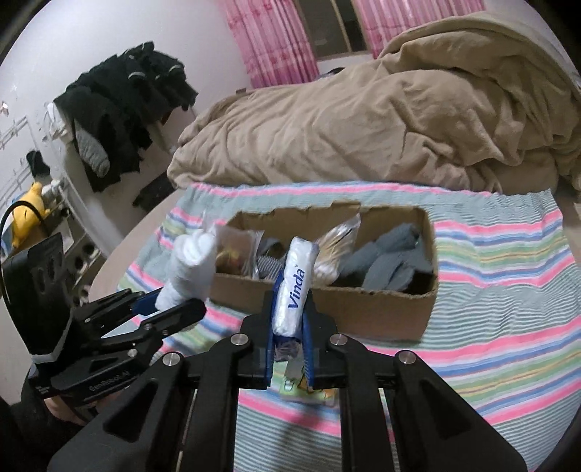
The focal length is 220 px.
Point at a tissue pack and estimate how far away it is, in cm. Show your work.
Position in the image: (296, 287)
Edges: (275, 296), (304, 302)
Apparent size = sqrt((304 - 275)^2 + (302 - 296)^2) = 30 px
Physical size: about 1.5 cm
Depth = focal length * physical size / apparent size = 220 * 1.5 / 30 = 11.0 cm
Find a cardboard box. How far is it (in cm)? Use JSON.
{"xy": [381, 308], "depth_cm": 14.8}
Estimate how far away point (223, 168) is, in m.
0.554
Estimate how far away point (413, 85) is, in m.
0.275
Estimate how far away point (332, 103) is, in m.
0.384
